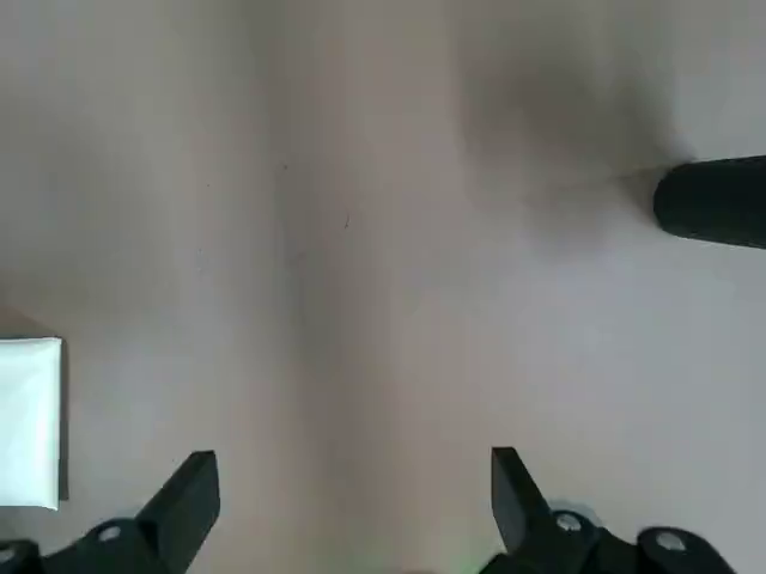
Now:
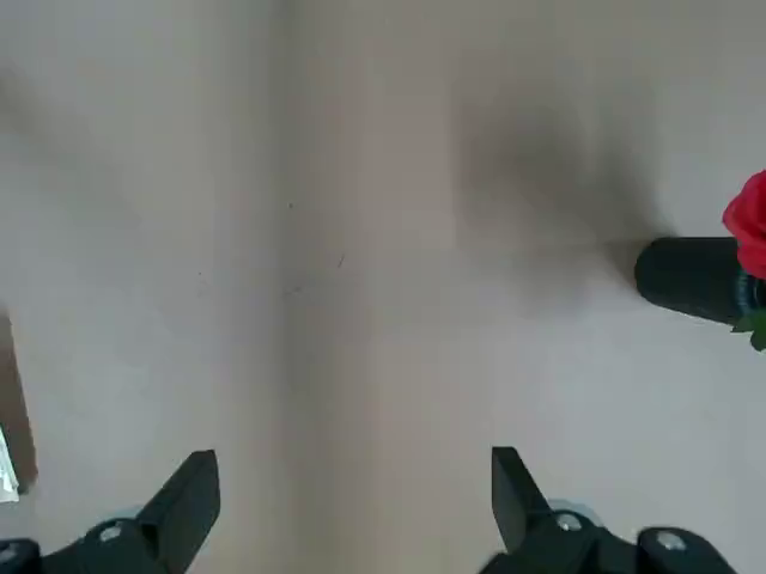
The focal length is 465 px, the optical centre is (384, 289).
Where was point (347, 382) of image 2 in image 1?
[363, 346]
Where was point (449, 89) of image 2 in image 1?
[445, 20]
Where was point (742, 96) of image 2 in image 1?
out of view
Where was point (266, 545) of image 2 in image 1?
[297, 516]
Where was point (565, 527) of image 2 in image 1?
on the gripper
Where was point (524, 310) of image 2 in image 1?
[541, 255]
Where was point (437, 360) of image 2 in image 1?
[454, 315]
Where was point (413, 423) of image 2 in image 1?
[435, 382]
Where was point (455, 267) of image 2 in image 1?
[466, 216]
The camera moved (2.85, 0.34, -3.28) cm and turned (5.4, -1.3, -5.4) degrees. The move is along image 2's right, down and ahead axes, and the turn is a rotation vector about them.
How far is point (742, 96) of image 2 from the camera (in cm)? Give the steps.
In image 1: out of view, so can't triangulate
Depth ≈ 61.3 cm
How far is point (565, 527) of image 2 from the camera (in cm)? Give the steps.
In image 1: it moves with the camera, so can't triangulate
Depth ≈ 9.4 cm
